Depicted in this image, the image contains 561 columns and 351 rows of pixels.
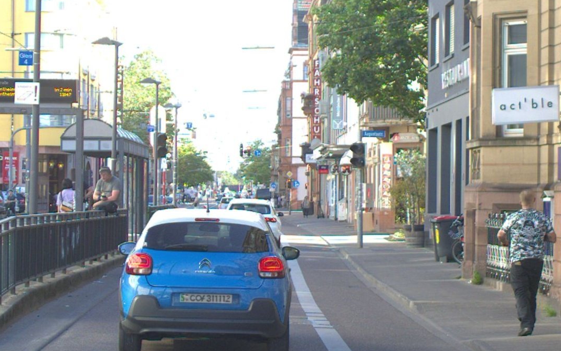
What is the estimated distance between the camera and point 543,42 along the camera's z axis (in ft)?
104

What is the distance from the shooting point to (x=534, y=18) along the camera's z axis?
1267 inches

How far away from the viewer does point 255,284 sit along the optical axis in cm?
1693

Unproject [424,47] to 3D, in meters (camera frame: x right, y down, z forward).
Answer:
(4.81, -4.24, 60.24)

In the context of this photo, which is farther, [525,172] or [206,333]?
[525,172]

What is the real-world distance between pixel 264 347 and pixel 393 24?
45.8 meters

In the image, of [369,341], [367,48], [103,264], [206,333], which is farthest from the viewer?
[367,48]

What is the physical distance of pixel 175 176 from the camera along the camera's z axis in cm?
5347

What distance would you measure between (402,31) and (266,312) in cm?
4529

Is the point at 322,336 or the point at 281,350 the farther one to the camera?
the point at 322,336

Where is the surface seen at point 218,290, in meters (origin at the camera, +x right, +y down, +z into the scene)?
(-0.59, 1.07, 16.86)

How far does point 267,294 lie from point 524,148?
1600 cm

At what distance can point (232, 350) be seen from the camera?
59.1 feet

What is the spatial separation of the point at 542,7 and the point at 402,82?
28.8 m

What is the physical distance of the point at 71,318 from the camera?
2177 cm

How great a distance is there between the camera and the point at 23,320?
19.7 metres

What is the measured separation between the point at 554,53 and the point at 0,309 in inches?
605

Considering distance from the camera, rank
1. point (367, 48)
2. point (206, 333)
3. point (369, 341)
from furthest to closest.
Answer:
1. point (367, 48)
2. point (369, 341)
3. point (206, 333)

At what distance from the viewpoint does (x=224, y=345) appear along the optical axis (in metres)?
18.7

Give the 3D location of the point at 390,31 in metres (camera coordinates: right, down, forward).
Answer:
(3.82, -4.95, 62.86)

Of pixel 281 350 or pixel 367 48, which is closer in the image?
pixel 281 350

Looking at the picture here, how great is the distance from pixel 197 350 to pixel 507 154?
15.3 meters

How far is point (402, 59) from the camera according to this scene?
2377 inches
